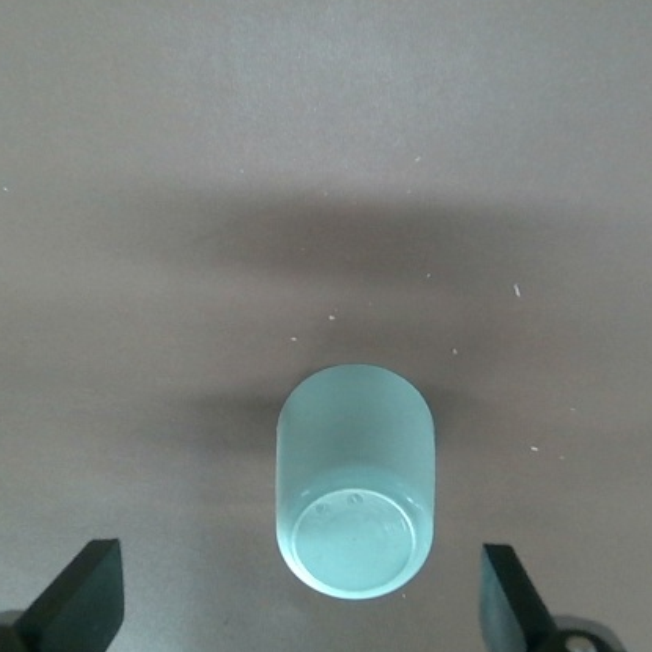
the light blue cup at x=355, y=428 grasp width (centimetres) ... 6
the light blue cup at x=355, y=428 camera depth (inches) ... 9
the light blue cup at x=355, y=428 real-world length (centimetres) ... 10
